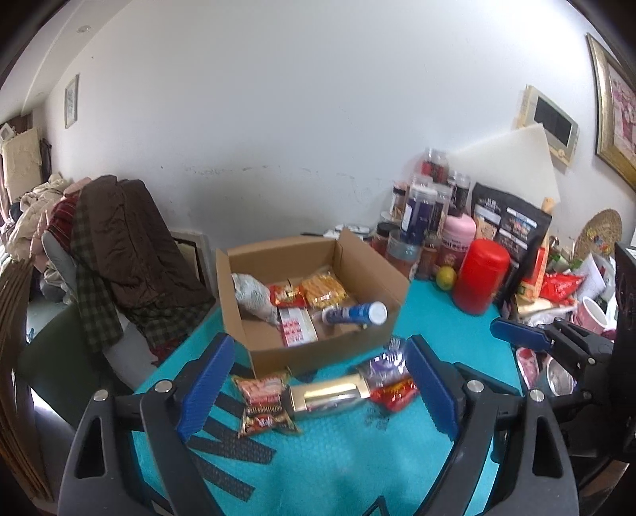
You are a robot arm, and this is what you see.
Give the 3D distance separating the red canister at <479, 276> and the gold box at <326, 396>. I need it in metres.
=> 0.38
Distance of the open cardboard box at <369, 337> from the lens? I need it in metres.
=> 0.35
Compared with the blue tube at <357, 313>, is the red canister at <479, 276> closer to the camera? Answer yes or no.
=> No.
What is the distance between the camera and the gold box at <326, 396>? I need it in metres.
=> 0.27
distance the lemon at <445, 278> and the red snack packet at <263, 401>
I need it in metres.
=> 0.47
